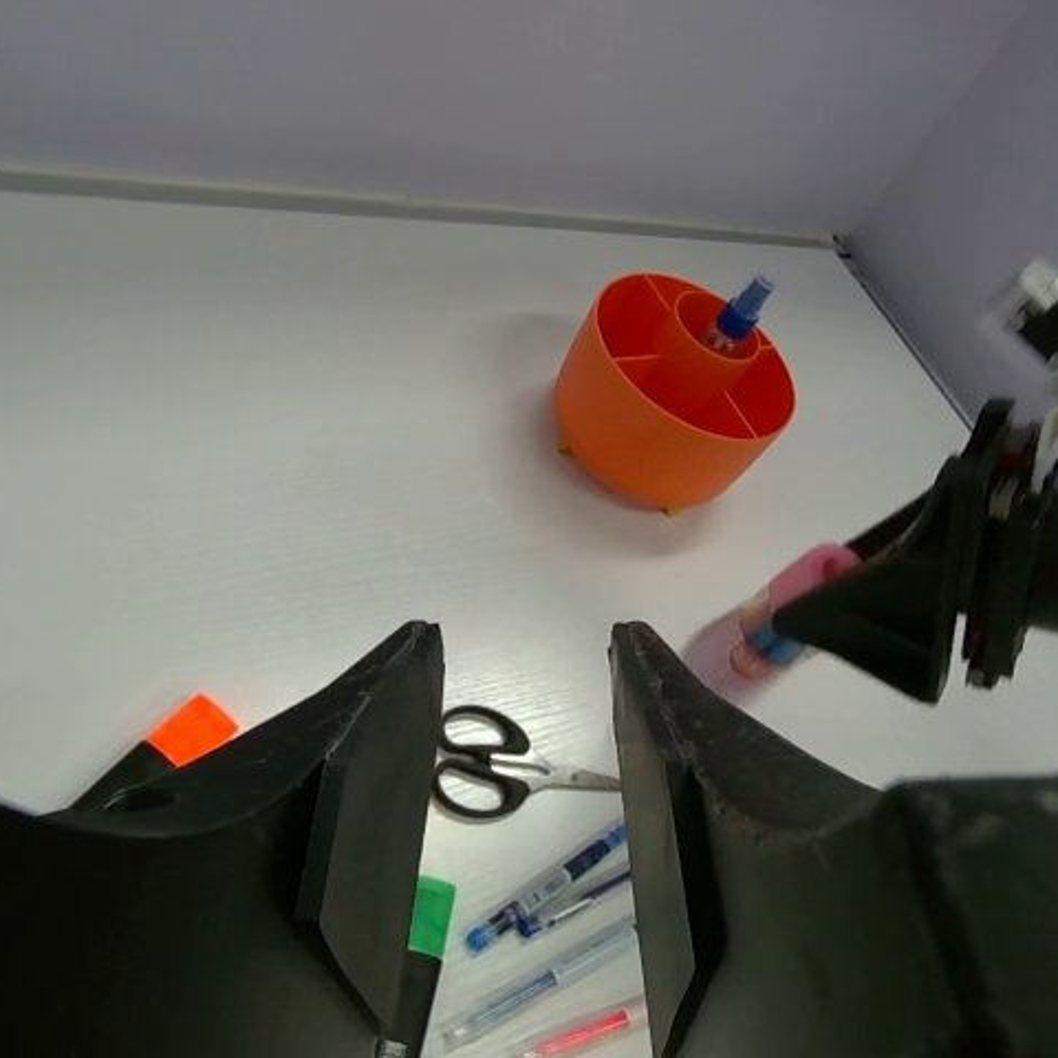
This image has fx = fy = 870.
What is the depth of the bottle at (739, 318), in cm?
53.4
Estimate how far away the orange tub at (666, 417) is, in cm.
55.4
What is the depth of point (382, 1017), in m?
0.100
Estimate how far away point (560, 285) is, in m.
0.705
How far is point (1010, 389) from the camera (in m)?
0.861
